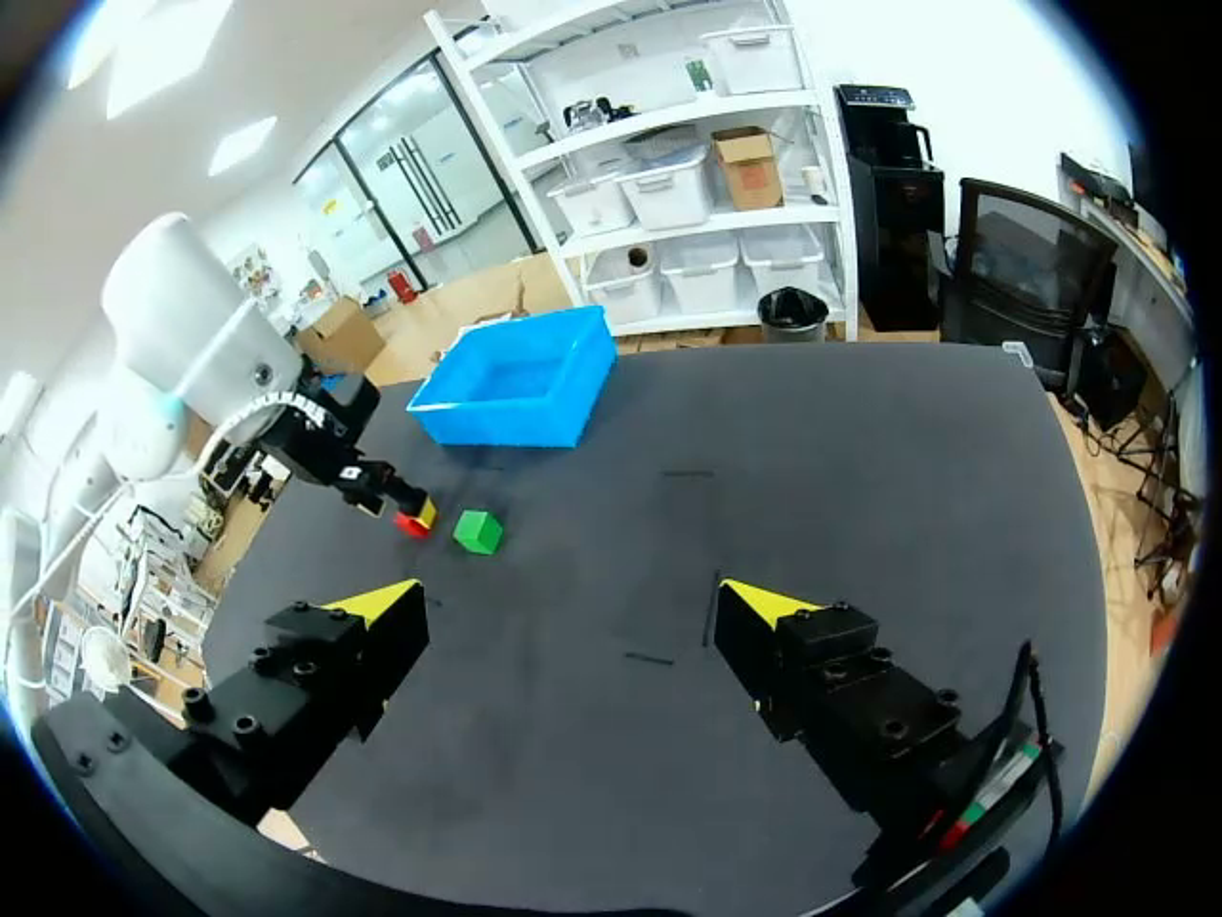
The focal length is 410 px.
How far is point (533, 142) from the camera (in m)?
2.556
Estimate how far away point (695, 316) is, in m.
1.518
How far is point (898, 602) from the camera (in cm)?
19.4
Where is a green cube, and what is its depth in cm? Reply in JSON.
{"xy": [478, 530], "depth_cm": 35.0}
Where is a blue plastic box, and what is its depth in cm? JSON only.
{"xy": [520, 383], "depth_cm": 54.2}
